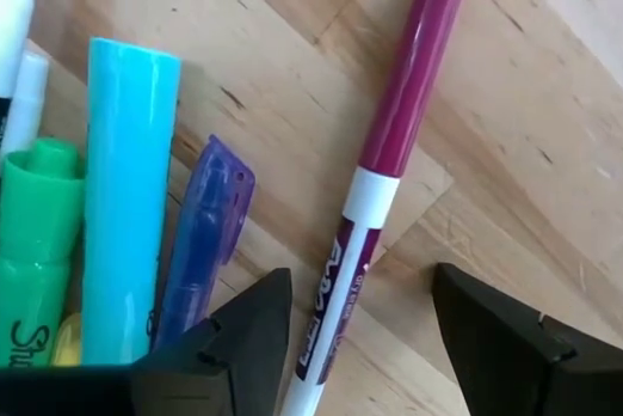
[request] State which side of the image the blue marker @ (221,184) should be moved toward to align with the gripper.
[reply] right
[request] Quick check: is the hand left or right of the green marker @ (43,183) in the frame?
[reply] right
